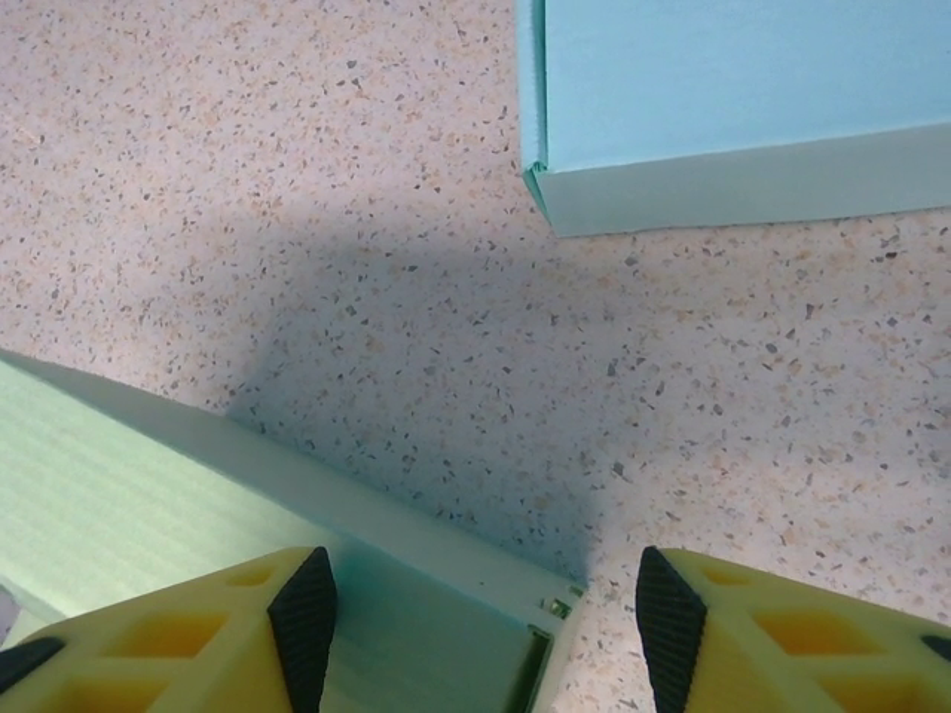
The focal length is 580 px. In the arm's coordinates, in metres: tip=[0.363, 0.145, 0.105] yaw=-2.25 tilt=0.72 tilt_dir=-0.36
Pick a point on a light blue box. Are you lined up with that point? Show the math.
Light blue box: at (675, 112)
Spot straight below the gripper: (486, 578)
Offset right in the image ≈ 0.040 m
Offset up in the image ≈ 0.111 m
Image right, in the arm's axes = (cos(yaw), sin(yaw)) = (cos(-2.25), sin(-2.25)) = (-0.628, -0.778)
Image up, in the arm's axes = (-sin(yaw), cos(yaw)) = (0.778, -0.628)
Move = offset right × image right + offset up × image up = 0.040 × (-0.628, -0.778) + 0.111 × (0.778, -0.628) = (0.061, -0.101) m
New position = tip + move = (0.363, 0.145) + (0.061, -0.101) = (0.424, 0.044) m
Length of the move = √(0.061² + (-0.101)²) = 0.118 m
Lined up (within 0.02 m)? 0.118 ≥ 0.02, so no
